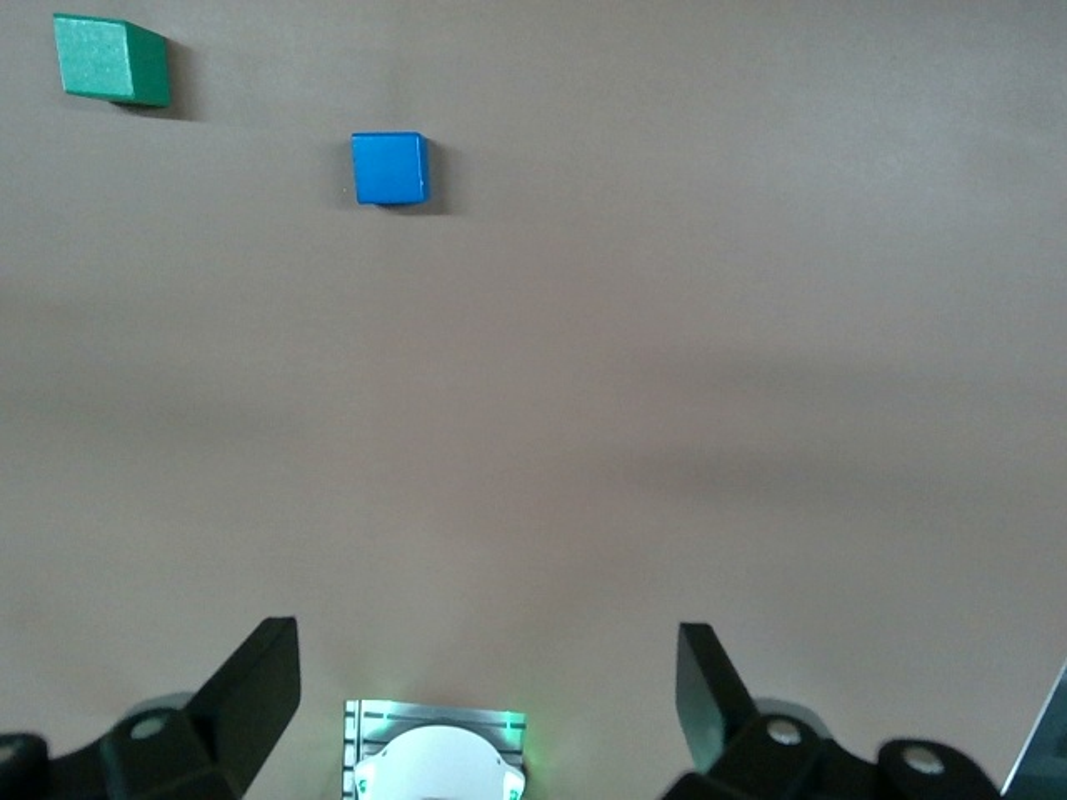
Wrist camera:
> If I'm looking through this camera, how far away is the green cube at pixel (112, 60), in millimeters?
Depth: 441mm.
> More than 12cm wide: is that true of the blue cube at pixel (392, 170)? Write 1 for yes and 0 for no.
0
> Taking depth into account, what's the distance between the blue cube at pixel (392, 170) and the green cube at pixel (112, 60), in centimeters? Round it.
Close to 20cm.
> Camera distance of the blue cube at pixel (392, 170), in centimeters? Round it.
Approximately 47cm.
